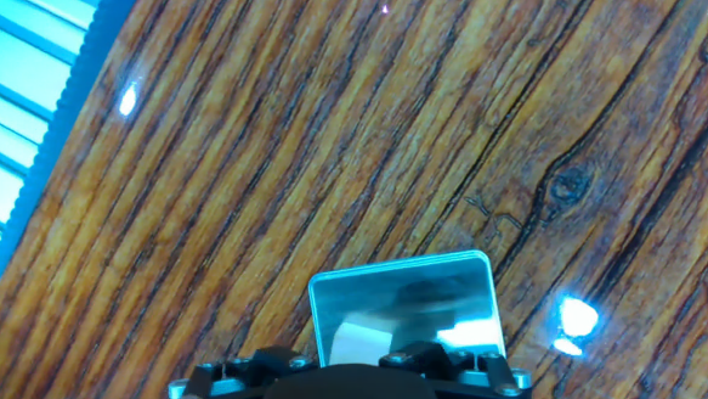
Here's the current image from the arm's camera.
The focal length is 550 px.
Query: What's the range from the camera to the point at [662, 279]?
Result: 30.8 cm
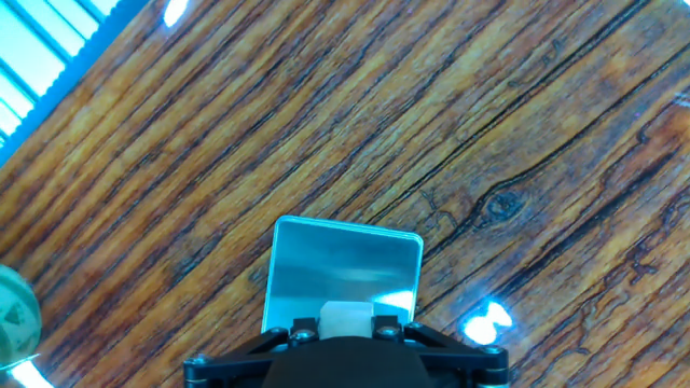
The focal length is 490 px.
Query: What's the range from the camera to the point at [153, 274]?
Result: 36.5 cm
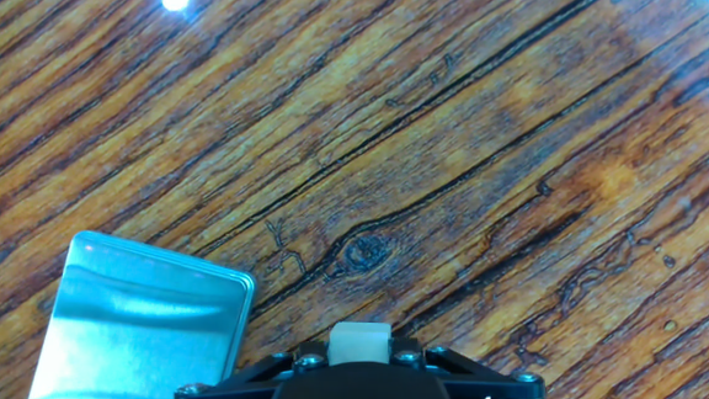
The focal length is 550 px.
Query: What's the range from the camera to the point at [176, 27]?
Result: 32.1 cm
